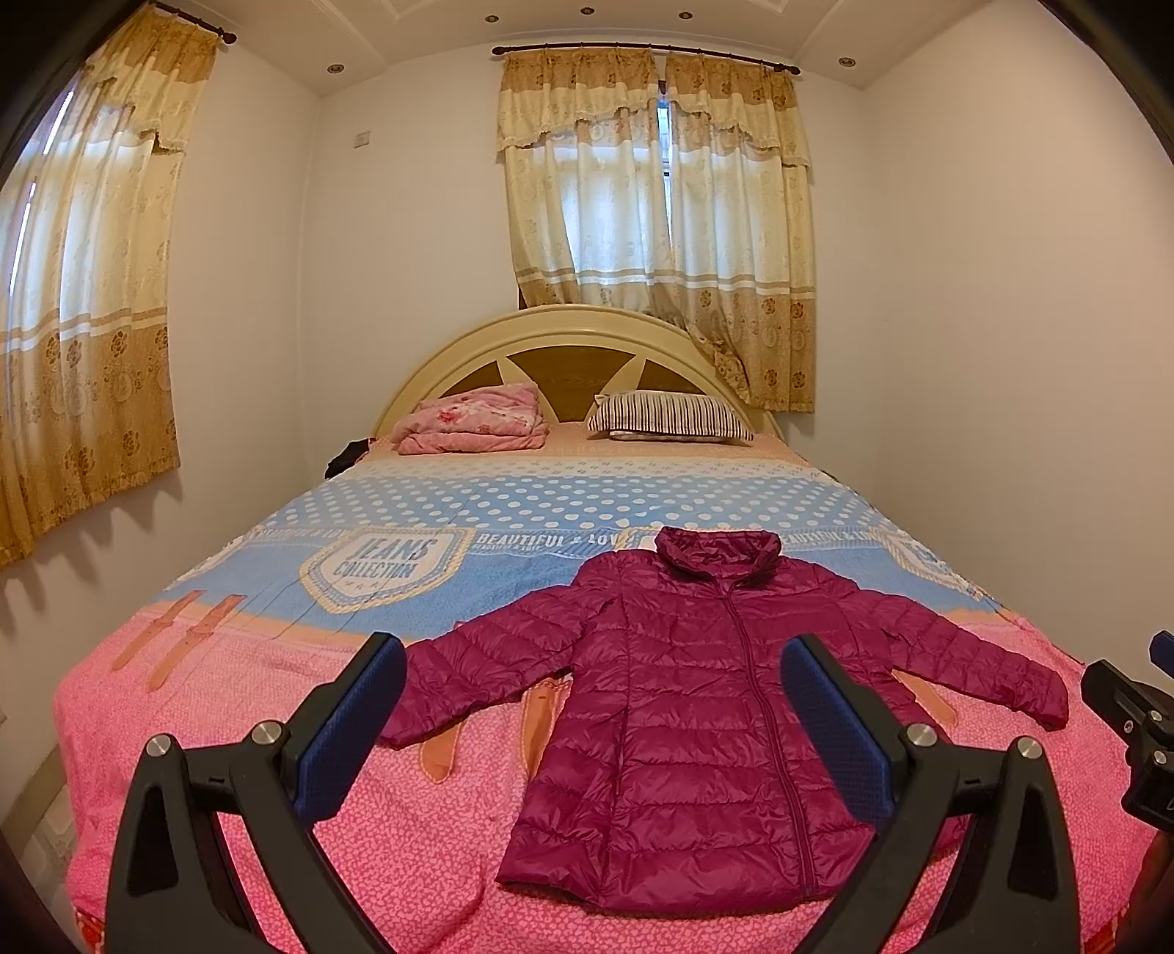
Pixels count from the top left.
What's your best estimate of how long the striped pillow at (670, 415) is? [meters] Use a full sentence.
End to end, the striped pillow at (670, 415) spans about 0.59 metres.
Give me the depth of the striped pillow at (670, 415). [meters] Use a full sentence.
The range from the camera to the striped pillow at (670, 415) is 1.68 metres.
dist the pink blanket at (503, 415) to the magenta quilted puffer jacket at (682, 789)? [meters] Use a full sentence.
The actual distance between the pink blanket at (503, 415) and the magenta quilted puffer jacket at (682, 789) is close to 1.45 metres.
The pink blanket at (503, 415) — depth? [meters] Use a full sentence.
The pink blanket at (503, 415) appears at a camera distance of 1.60 metres.
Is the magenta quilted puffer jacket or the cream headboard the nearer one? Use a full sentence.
Looking at the magenta quilted puffer jacket and the cream headboard, the camera sits closer to the magenta quilted puffer jacket.
